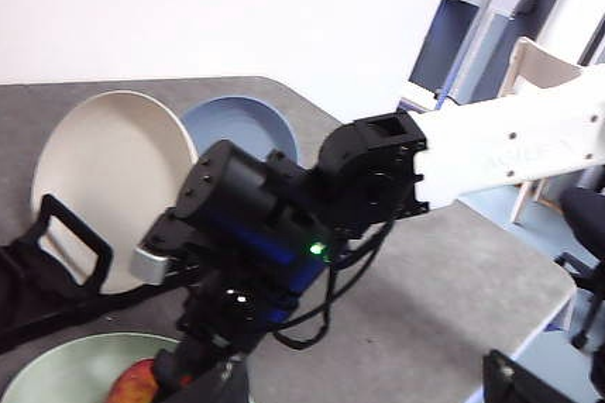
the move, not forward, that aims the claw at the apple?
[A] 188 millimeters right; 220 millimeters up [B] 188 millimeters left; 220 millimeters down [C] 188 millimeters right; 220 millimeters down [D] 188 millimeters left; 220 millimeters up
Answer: [B] 188 millimeters left; 220 millimeters down
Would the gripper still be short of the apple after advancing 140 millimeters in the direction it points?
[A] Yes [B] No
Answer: [A] Yes
